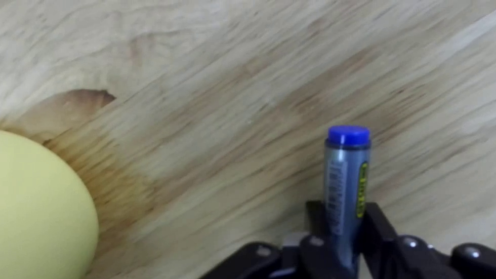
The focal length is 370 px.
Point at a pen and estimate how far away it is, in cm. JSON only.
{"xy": [344, 177], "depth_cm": 14.9}
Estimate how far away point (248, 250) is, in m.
0.12
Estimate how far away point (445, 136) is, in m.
0.17
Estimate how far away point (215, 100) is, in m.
0.16
